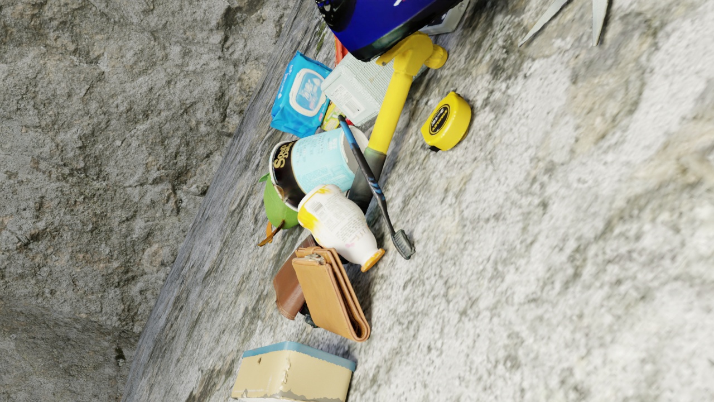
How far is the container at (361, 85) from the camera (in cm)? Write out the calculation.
Endpoints: (392, 60), (344, 115)
True size: about 9.7 cm
Apparent size = sqrt((392 - 344)^2 + (115 - 60)^2) = 73 px
Focal length: about 510 px
Distance from the camera = focal length * true size / apparent size = 510 * 9.7 / 73 = 67.8 cm
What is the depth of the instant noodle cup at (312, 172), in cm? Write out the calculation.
Endpoints: (268, 165), (368, 142)
True size: about 14.5 cm
Apparent size = sqrt((368 - 268)^2 + (165 - 142)^2) = 103 px
Distance from the camera = focal length * true size / apparent size = 510 * 14.5 / 103 = 71.8 cm
